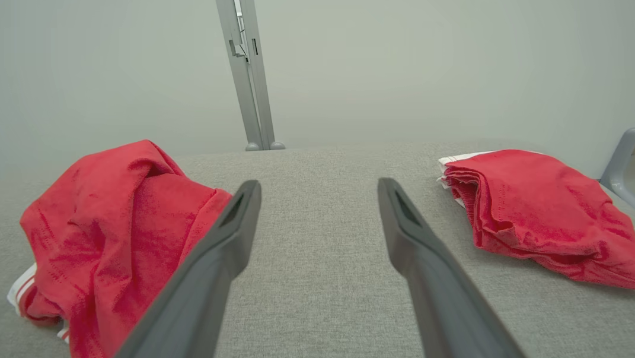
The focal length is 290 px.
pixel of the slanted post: <619, 160>
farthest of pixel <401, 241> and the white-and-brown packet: no white-and-brown packet in this image
